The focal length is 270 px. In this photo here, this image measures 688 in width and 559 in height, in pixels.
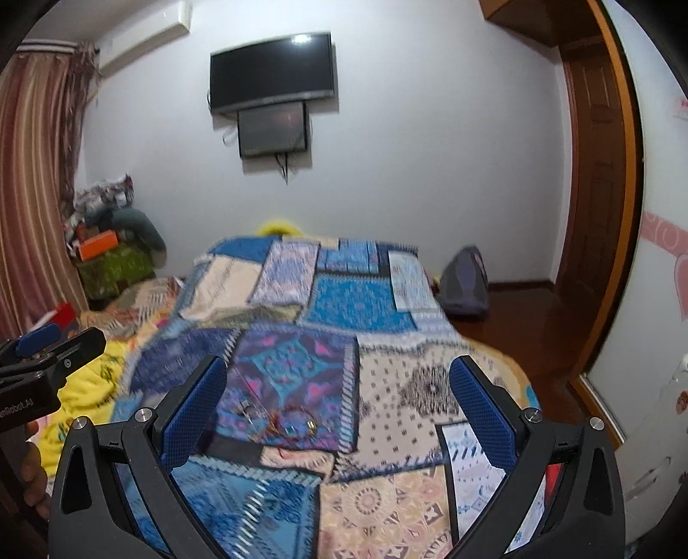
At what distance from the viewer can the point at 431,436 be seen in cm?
23.4

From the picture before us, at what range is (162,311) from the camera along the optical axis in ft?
2.394

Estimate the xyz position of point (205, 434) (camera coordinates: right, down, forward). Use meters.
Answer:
(-0.167, 0.194, 0.273)

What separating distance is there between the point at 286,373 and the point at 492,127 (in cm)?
176.4

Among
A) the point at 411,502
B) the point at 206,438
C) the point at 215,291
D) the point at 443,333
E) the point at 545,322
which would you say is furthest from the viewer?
the point at 545,322

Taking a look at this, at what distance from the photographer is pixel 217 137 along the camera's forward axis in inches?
51.85

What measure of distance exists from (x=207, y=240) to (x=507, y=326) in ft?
6.502

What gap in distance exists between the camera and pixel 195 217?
153.2 cm

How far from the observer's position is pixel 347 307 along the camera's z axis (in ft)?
2.236

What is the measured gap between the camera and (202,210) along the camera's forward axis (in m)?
1.513

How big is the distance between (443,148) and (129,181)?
210.7cm

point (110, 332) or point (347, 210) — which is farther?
point (347, 210)

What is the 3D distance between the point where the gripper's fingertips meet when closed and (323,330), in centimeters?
38.5

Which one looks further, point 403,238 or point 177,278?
point 403,238

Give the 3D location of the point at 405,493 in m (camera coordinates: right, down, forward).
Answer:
(0.066, 0.198, 0.187)

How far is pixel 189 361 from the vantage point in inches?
15.30

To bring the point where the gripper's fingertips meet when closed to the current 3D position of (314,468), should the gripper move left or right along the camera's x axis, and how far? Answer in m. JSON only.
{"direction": "left", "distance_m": 0.025}

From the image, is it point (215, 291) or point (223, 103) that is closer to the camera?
point (215, 291)

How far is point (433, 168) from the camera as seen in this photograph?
4.564ft

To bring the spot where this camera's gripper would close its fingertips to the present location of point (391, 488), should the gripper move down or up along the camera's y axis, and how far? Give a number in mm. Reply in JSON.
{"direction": "down", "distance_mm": 158}

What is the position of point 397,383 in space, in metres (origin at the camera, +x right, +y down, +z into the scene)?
(0.090, 0.142, 0.357)

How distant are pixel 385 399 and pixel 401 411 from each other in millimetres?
47

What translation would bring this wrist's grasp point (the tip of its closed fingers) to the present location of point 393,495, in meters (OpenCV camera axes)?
(0.054, 0.162, 0.059)

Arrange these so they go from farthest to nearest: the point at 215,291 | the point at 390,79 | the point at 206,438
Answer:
the point at 390,79 → the point at 215,291 → the point at 206,438

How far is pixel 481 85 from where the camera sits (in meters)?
1.120

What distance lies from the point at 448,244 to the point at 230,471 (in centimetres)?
167.3

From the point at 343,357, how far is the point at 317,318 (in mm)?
204
